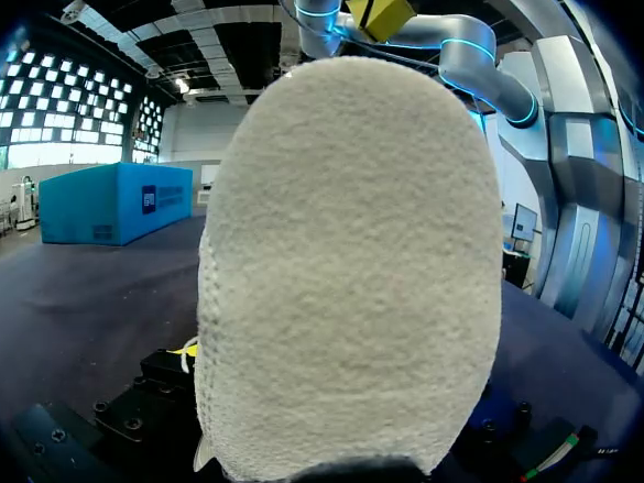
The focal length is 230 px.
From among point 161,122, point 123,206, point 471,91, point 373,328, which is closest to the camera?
point 373,328

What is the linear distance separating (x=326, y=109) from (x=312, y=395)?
55 millimetres

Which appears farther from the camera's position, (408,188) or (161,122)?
(161,122)

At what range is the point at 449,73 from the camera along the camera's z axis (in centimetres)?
32.5

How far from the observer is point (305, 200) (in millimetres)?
41

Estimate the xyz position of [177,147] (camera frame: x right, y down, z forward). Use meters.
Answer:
(-4.298, -2.885, 5.636)

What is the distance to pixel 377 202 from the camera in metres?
0.040

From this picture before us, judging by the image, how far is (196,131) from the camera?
18.837 ft

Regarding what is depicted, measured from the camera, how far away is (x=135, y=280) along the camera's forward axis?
0.623 feet

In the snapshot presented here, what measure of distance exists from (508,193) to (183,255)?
11.259 feet

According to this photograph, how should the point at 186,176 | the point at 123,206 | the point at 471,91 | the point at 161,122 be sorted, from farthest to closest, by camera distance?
the point at 161,122, the point at 186,176, the point at 471,91, the point at 123,206

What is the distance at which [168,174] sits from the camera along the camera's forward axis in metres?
0.439

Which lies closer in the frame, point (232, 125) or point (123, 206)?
point (123, 206)

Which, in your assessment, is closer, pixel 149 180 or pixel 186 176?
pixel 149 180

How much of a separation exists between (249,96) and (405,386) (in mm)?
7824

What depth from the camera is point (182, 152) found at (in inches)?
225.32

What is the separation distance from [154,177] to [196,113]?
7330 millimetres

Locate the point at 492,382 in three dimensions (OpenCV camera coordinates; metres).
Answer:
(0.117, 0.092, 0.103)

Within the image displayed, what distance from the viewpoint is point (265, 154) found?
0.139 ft

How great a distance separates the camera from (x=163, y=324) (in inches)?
5.37

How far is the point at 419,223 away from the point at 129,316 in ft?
0.672

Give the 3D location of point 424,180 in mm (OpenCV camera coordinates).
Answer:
(19, -12, 40)

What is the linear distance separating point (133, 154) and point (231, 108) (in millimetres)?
3294
